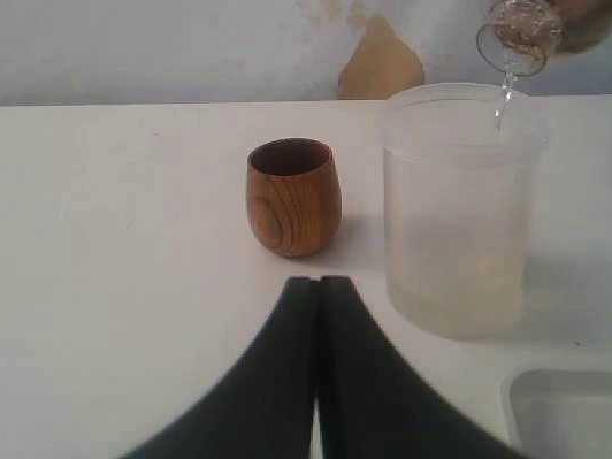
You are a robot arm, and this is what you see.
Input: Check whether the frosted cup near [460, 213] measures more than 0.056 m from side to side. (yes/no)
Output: Yes.
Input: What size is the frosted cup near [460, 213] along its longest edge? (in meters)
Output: 0.164 m.
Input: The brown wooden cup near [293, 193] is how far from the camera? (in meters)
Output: 0.402 m.
